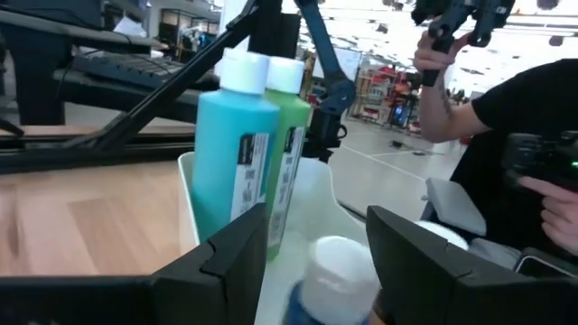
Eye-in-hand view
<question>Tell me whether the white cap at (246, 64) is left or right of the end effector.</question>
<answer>left</answer>
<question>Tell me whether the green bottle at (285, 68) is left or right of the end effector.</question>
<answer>left</answer>
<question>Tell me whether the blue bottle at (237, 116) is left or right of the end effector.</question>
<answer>left</answer>
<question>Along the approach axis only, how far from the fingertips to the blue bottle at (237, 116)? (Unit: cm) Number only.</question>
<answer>6.2</answer>
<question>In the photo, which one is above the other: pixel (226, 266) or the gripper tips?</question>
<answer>the gripper tips</answer>
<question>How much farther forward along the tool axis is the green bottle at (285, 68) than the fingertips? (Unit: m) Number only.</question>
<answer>0.113</answer>
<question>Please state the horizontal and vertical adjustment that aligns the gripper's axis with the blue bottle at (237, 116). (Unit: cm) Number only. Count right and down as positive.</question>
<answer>(-4.0, -2.6)</answer>
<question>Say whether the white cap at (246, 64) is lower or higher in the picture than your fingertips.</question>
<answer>higher</answer>
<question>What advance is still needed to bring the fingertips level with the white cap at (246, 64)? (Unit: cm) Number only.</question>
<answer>7.3</answer>
